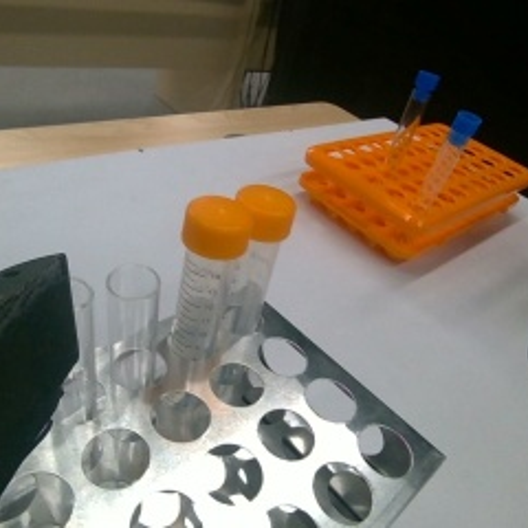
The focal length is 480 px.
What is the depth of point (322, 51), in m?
1.473
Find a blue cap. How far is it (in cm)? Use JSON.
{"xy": [465, 126], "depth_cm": 31.3}
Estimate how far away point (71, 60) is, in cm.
151.0
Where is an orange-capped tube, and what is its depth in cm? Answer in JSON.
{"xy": [218, 223], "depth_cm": 14.1}
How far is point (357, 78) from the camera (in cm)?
142.6
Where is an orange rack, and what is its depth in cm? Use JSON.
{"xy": [364, 192], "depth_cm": 37.8}
